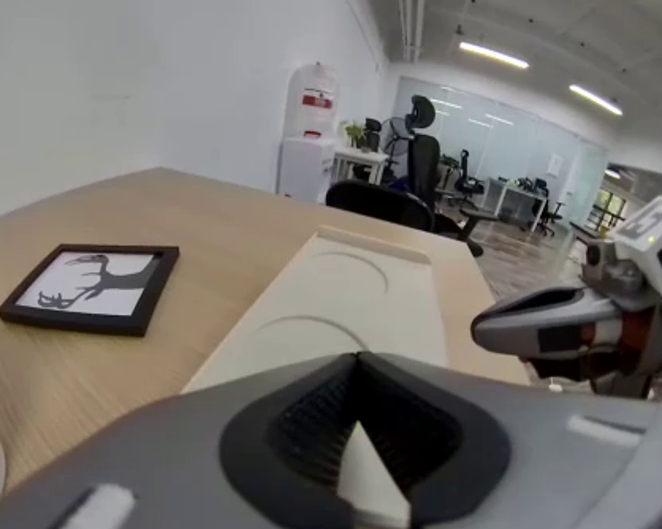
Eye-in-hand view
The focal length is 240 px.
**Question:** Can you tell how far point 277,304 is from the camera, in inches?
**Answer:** Approximately 6.6in.

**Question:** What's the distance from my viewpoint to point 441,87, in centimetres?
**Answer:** Approximately 350.7cm.

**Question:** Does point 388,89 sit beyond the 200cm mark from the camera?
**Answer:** Yep.

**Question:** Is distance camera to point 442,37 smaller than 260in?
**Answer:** Yep.

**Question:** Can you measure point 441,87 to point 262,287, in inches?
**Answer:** Approximately 201.3in.

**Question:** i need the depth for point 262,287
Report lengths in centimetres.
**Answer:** Approximately 29.4cm.

